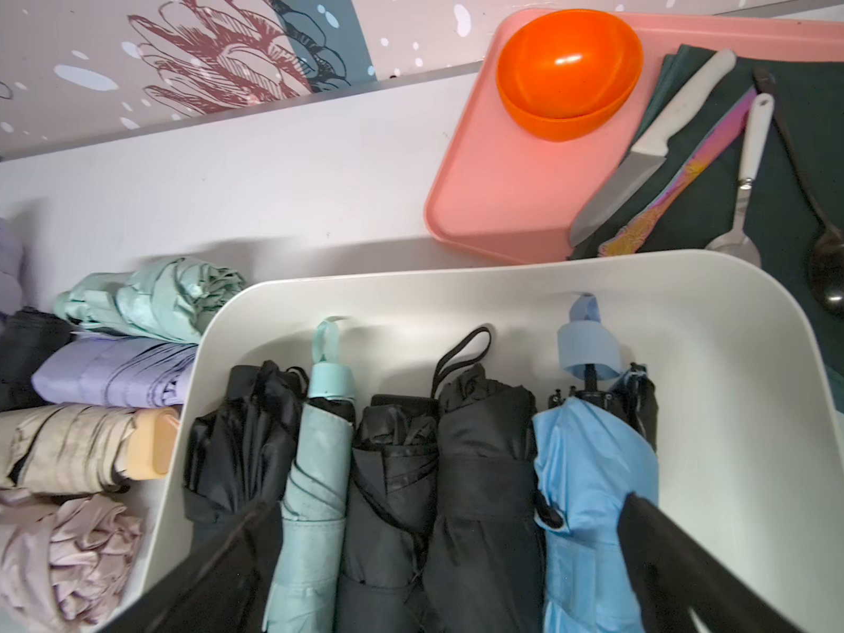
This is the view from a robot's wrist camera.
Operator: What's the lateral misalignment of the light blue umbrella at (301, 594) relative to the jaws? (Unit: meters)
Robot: left 0.079m
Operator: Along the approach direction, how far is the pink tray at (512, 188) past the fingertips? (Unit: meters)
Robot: 0.277m
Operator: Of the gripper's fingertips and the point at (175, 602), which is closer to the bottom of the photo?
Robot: the point at (175, 602)
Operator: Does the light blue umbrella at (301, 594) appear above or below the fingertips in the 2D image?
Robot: below
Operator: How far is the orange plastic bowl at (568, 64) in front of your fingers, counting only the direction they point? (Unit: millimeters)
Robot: 307mm
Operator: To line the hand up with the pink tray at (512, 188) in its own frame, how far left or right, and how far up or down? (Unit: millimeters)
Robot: right 59mm, then up 38mm
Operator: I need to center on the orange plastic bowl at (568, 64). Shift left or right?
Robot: right
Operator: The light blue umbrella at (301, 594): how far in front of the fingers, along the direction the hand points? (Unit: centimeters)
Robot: 4.4cm
